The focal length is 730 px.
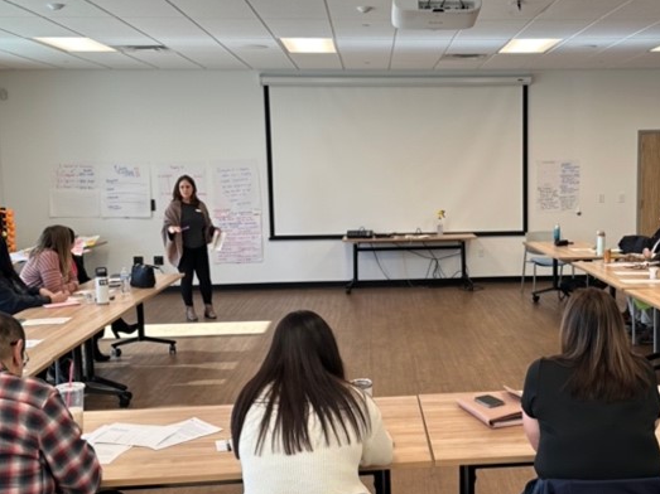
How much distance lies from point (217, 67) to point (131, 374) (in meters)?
4.68

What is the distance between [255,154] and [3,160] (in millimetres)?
3205

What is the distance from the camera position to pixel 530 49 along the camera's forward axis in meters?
7.89

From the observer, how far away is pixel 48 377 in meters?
5.20

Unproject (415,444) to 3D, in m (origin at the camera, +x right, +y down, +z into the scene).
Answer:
(0.29, 0.66, 2.41)

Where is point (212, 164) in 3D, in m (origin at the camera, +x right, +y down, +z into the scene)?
(-1.53, -1.08, 9.77)

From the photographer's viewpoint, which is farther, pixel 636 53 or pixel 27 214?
pixel 27 214

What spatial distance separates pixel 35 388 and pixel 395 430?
3.83ft

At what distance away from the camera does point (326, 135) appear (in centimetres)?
980

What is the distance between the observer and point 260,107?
971 cm

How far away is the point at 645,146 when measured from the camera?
9.71m

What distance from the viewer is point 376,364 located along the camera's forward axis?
5954 millimetres

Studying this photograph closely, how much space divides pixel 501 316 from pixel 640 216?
3.37 metres

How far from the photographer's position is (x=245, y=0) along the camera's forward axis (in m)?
5.54

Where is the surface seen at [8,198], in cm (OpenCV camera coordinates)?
(-412, -62, 979)

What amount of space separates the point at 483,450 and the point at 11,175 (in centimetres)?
888

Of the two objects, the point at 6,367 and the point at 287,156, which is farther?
the point at 287,156

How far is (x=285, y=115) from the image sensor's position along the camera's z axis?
9.73 m

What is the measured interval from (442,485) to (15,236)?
7.81m

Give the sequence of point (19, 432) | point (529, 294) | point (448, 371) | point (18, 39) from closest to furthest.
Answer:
point (19, 432)
point (448, 371)
point (18, 39)
point (529, 294)

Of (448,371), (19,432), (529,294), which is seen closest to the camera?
(19,432)

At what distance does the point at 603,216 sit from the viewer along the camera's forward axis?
385 inches

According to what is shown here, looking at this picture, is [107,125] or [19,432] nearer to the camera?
[19,432]
